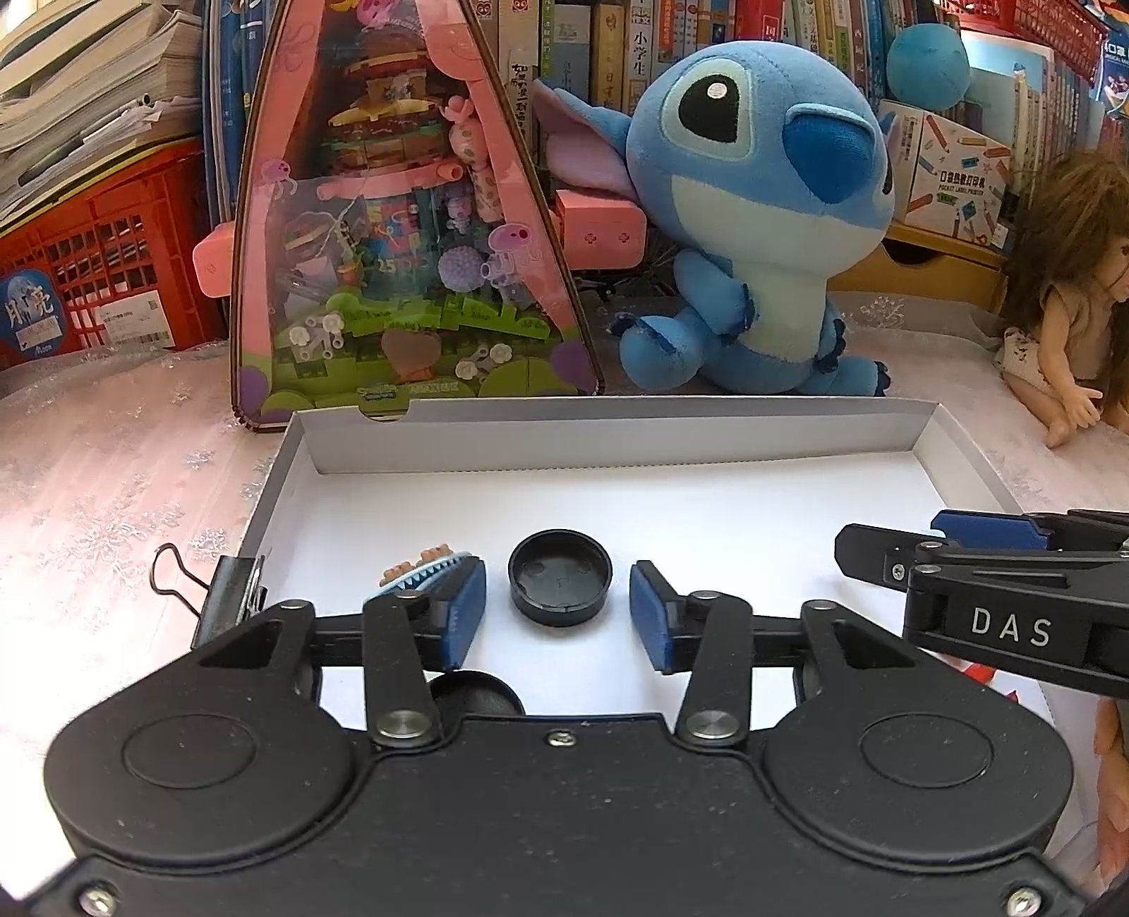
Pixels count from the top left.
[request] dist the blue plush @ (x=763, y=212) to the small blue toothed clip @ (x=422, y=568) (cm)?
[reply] roughly 19.5 cm
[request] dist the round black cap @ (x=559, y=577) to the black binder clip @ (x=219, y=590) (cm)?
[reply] roughly 11.0 cm
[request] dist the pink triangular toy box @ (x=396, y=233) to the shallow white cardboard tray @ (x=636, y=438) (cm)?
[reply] roughly 13.4 cm
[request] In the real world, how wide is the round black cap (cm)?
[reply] Something like 3.4 cm.
